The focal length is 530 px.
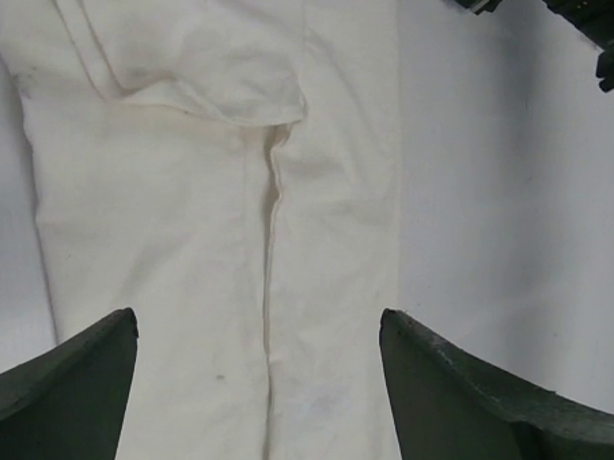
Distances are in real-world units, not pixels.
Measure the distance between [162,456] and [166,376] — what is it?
2.04 inches

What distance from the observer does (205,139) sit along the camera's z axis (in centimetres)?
29.7

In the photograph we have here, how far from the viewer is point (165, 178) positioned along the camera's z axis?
0.29 m

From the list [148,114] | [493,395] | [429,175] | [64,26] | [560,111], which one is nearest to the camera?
[493,395]

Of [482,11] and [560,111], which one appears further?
[560,111]

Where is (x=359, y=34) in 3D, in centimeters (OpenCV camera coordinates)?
(3.3, -12.7, 35.8)

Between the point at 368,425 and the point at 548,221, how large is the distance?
26.2cm

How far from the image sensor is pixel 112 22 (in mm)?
254

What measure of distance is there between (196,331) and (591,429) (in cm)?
26.6

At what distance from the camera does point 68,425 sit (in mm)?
94

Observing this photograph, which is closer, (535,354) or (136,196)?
(136,196)

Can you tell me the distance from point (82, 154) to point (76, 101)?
2.6 cm

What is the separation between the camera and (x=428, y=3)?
1.288 ft

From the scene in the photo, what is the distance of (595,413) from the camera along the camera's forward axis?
0.08 m

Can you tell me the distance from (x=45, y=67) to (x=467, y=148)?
0.32 meters

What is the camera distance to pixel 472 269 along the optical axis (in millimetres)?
463

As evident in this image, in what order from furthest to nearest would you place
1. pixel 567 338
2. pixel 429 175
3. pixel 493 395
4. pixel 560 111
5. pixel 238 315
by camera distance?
pixel 567 338, pixel 560 111, pixel 429 175, pixel 238 315, pixel 493 395

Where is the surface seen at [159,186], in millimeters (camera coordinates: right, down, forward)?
(-81, -24, 287)

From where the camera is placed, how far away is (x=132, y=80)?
26.6 cm

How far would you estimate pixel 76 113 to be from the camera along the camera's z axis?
257 mm

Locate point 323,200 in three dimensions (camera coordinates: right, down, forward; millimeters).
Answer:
(10, -19, 354)

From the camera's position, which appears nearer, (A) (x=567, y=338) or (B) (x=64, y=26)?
(B) (x=64, y=26)

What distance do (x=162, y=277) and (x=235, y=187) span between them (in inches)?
2.66
